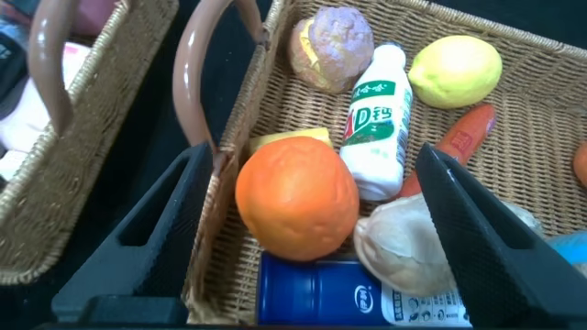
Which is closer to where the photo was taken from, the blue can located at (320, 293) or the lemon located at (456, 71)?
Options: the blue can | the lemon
the blue can
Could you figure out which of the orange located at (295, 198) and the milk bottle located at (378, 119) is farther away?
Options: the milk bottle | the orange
the milk bottle
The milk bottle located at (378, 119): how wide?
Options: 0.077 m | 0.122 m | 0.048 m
0.048 m
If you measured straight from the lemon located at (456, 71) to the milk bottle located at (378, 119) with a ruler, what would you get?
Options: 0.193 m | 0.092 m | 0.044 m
0.092 m
